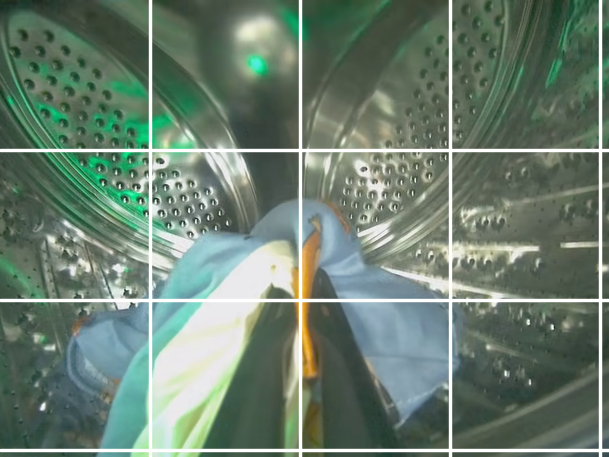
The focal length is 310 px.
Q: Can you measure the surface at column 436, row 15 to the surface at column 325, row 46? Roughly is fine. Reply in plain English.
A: 4 in
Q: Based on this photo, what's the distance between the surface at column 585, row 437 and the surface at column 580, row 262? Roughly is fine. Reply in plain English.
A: Somewhere around 6 in.
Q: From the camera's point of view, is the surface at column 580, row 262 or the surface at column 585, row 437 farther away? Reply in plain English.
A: The surface at column 580, row 262 is further.
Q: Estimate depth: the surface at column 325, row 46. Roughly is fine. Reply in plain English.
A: It's 10 in away.
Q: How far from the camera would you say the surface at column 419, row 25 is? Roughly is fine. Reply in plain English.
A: I'd say 10 in.
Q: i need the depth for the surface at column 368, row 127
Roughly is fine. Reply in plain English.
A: The camera is 12 in from the surface at column 368, row 127.
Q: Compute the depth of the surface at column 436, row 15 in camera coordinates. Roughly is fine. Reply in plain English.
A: It's about 10 in away.
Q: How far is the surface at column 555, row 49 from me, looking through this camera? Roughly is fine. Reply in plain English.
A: About 10 in.
